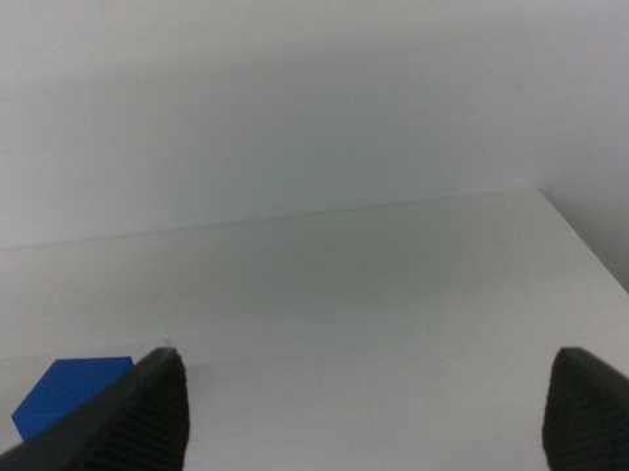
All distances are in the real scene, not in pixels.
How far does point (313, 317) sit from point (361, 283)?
60mm

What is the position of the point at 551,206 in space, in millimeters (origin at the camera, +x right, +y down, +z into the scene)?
(241, -30, 601)

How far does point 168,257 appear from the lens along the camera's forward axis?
0.61m

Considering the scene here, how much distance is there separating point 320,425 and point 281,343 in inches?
3.77

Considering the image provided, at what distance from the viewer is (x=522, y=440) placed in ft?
1.08

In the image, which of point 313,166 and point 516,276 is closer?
point 516,276

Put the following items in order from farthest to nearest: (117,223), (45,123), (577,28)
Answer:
(117,223) > (45,123) > (577,28)

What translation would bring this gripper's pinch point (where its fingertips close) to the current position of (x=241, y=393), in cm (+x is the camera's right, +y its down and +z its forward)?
(-5.9, 7.4, 28.1)

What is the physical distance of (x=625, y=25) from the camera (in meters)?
0.56

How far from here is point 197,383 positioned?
415 millimetres

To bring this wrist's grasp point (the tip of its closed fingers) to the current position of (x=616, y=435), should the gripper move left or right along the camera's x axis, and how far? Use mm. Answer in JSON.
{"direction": "right", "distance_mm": 37}

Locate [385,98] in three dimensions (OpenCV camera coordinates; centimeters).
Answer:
(7.2, -13.8, 59.7)

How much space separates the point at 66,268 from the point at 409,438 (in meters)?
0.42

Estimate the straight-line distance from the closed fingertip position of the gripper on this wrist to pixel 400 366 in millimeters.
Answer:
293

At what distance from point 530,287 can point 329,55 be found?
289 millimetres

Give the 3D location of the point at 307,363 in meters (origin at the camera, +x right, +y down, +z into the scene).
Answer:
(-0.005, 0.091, 0.420)

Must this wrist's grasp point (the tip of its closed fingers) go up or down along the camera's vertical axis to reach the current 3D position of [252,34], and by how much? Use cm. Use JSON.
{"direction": "up", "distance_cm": 22.5}

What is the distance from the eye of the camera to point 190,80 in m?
0.59

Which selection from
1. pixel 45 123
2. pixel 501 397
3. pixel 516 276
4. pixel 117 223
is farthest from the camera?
pixel 117 223

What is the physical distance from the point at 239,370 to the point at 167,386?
12.83 inches

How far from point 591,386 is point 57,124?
61.5 centimetres

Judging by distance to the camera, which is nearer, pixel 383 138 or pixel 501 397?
pixel 501 397

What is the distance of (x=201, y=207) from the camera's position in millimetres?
652

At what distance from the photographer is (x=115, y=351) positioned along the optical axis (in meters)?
0.47

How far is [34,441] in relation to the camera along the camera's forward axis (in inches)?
3.26

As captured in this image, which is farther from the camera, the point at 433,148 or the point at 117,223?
the point at 117,223

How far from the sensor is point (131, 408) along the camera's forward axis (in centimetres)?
9.2
